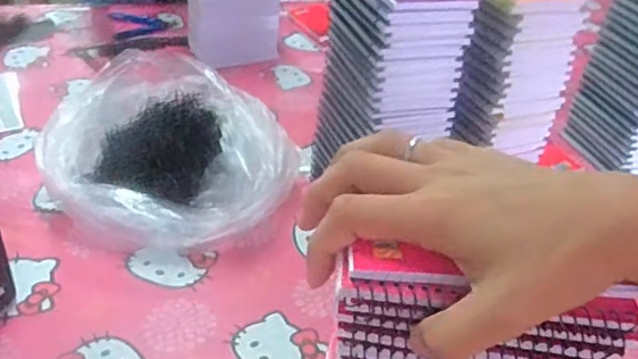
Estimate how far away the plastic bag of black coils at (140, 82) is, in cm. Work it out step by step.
Edges: (35, 148), (297, 150)
True span across the view: about 31.0 cm
Span in the image = sqrt((297 - 35)^2 + (150 - 148)^2) = 262 px
Focal length: about 630 px
Distance from the camera = focal length * true span / span in the image = 630 * 31.0 / 262 = 74.5 cm
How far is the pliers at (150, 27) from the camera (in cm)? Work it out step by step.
Edges: (115, 33), (183, 23)
True span across the view: about 12.5 cm
Span in the image = sqrt((183 - 115)^2 + (33 - 23)^2) = 69 px
Distance from the camera = focal length * true span / span in the image = 630 * 12.5 / 69 = 114.1 cm
